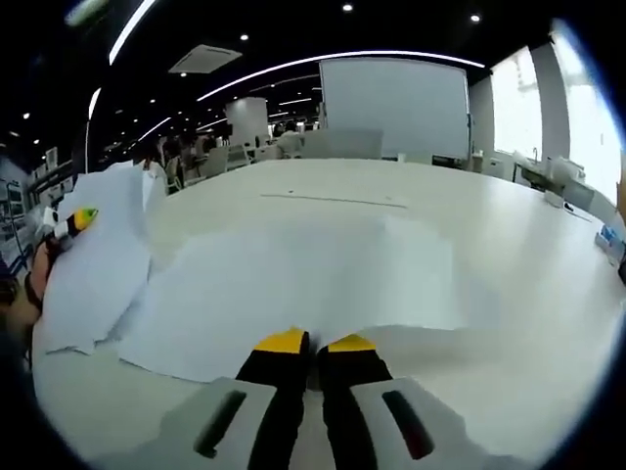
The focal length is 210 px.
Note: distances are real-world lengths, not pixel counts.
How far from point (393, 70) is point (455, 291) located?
122.9 centimetres

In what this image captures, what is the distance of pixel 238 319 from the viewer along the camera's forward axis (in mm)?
133

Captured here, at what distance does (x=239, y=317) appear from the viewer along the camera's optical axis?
135 mm

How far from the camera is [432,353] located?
94mm

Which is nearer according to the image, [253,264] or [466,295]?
[466,295]

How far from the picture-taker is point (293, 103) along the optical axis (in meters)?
4.34

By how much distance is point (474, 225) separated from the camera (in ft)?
0.78

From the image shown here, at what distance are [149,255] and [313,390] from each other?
0.27 m

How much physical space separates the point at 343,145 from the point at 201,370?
1064 millimetres

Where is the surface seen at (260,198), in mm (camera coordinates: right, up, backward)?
(-107, 80, -403)

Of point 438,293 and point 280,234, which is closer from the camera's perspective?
point 438,293

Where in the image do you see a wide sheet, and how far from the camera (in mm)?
(293, 284), 166 mm

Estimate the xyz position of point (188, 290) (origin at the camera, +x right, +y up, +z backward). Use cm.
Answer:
(-11.6, -4.9, -16.2)

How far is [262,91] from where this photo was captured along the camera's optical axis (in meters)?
4.25

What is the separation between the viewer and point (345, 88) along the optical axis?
0.93 meters

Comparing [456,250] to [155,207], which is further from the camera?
[155,207]

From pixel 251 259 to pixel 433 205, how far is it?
305mm

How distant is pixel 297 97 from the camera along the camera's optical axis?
13.963 feet

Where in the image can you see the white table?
(529, 324)
